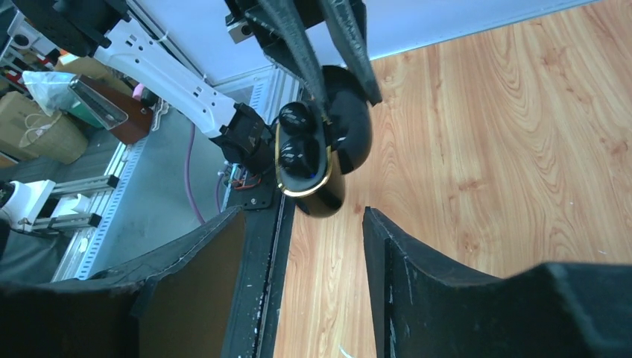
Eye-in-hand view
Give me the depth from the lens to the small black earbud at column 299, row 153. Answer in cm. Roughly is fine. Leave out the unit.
12

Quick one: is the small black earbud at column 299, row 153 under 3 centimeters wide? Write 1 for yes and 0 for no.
1

